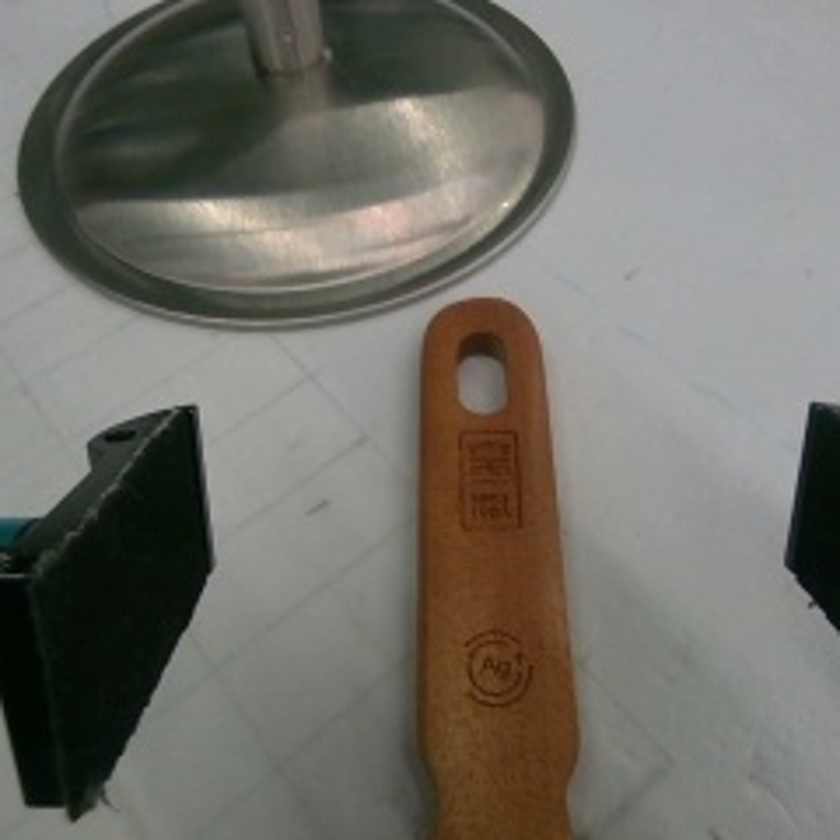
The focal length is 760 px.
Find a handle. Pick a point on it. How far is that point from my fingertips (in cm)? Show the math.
Where the fingertips would meet: at (479, 463), depth ≈ 11.2 cm
Handle: at (498, 729), depth ≈ 11.4 cm
Forward = object depth − fingertip depth = 11.4 − 11.2 = 0.2 cm
Right of the fingertips ≈ 0.3 cm
Down from the fingertips ≈ 4.0 cm
Straight-line distance = √(forward² + right² + down²) = √(0.2² + 0.3² + 4.0²) = 4.0 cm
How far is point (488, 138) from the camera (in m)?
0.189
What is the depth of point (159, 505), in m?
0.084
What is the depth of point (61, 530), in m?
0.067
